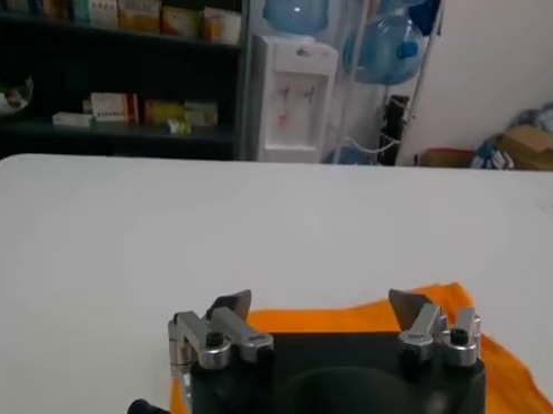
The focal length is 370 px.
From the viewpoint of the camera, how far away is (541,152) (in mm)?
1903

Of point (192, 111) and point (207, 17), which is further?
point (192, 111)

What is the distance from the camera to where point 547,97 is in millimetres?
2160

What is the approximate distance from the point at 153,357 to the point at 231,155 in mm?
1454

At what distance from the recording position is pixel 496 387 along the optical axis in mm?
278

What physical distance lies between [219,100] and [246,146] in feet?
0.81

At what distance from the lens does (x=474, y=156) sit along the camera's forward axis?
2.09 metres

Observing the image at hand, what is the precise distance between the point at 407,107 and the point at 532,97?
1.01 metres

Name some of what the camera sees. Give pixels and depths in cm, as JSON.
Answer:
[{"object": "shirt", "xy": [338, 321], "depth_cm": 33.2}]

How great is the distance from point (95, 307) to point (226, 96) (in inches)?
60.74

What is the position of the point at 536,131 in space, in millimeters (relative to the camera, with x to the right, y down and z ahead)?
(1511, -442, 2042)

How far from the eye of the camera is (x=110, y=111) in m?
1.60

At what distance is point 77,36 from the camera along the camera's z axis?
60.04 inches

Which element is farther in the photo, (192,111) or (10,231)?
(192,111)

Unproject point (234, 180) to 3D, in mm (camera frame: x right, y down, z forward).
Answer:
(-60, -38, 551)

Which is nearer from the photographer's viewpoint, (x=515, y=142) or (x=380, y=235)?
(x=380, y=235)

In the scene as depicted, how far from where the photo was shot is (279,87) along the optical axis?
4.758 ft

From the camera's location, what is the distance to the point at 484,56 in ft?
6.39
